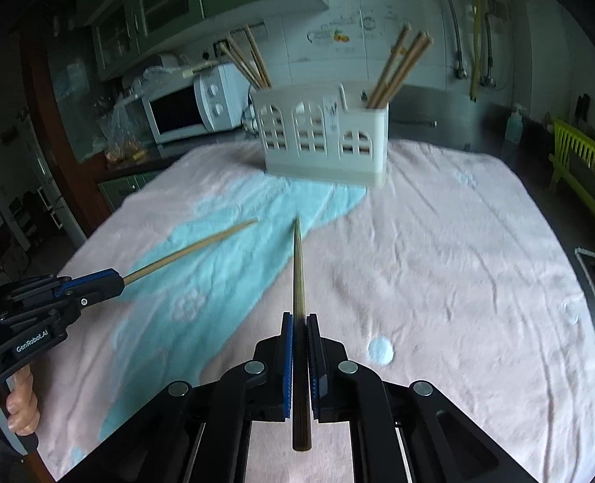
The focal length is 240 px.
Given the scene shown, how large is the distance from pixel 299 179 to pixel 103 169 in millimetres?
1183

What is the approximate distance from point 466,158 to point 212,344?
0.534m

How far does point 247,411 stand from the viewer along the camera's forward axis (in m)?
0.063

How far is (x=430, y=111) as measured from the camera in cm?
79.8

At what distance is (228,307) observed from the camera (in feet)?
0.660

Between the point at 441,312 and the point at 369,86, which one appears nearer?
the point at 441,312

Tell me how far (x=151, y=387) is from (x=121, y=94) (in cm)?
136.5

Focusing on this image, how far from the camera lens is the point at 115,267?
0.870 feet

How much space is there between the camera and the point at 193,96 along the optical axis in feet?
2.321

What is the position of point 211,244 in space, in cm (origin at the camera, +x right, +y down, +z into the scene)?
(-9.9, 0.2, 27.0)

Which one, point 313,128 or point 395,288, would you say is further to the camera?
point 313,128

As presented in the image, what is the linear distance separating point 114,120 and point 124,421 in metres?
1.316

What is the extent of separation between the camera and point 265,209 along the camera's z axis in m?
0.309

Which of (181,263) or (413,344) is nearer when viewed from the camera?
(413,344)

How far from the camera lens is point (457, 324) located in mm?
154

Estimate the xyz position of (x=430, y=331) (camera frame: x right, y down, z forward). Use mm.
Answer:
(101, 66, 156)

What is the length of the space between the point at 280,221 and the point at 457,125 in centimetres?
87.0

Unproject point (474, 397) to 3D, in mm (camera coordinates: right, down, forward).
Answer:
(123, 104, 108)

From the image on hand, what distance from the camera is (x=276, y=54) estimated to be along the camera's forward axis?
83.8 centimetres

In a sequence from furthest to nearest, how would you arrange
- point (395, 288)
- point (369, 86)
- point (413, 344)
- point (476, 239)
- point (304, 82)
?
point (304, 82) → point (369, 86) → point (476, 239) → point (395, 288) → point (413, 344)

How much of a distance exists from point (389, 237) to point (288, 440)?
20.5 centimetres

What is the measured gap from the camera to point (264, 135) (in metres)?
0.351

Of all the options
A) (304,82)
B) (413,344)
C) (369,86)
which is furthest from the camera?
(304,82)
